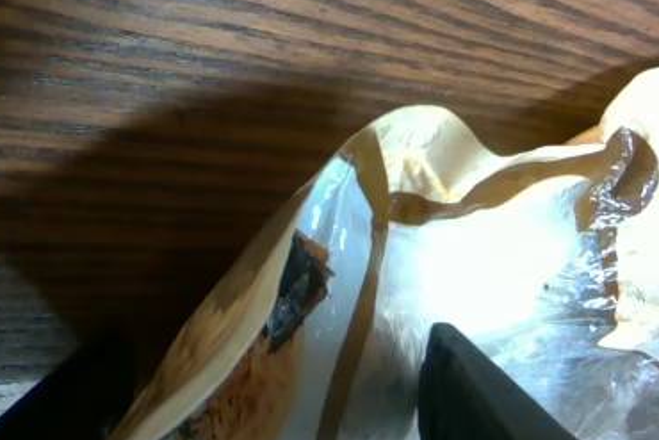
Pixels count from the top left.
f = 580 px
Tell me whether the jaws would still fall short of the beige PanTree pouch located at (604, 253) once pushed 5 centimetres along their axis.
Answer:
No
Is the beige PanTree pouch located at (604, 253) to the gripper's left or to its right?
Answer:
Right
